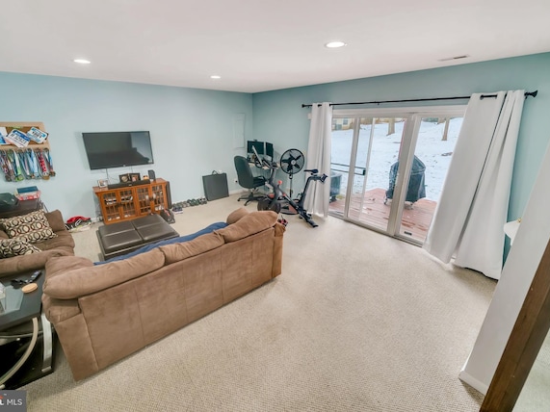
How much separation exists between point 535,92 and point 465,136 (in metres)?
0.57

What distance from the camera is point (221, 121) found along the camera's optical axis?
505 centimetres

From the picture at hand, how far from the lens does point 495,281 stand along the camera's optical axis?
107 inches

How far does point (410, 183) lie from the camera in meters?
3.44

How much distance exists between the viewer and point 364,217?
4.18 metres

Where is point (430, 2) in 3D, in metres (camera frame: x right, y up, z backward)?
(0.78, 1.03, -1.22)

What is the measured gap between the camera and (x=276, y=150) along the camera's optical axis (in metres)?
5.16

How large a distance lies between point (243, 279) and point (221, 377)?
31.5 inches

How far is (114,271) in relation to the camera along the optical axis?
149 centimetres

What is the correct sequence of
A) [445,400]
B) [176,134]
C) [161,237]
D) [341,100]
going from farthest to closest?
1. [176,134]
2. [341,100]
3. [161,237]
4. [445,400]

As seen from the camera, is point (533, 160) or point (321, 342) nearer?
point (321, 342)

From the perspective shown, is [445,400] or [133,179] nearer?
[445,400]

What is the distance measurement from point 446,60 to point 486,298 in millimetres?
2404

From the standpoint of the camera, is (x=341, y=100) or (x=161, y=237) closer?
(x=161, y=237)

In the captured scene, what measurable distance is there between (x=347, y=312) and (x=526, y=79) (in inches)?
108

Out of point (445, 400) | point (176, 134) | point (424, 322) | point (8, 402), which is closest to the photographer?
point (8, 402)

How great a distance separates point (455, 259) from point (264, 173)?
400cm

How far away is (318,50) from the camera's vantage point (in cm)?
204

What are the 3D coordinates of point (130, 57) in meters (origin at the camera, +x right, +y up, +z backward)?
(-1.39, 1.42, -2.23)

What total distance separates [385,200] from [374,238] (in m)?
1.04

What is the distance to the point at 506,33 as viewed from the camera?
166 centimetres

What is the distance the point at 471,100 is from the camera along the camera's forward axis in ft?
8.40

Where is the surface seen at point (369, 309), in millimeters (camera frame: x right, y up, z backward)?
(880, -974, -2265)
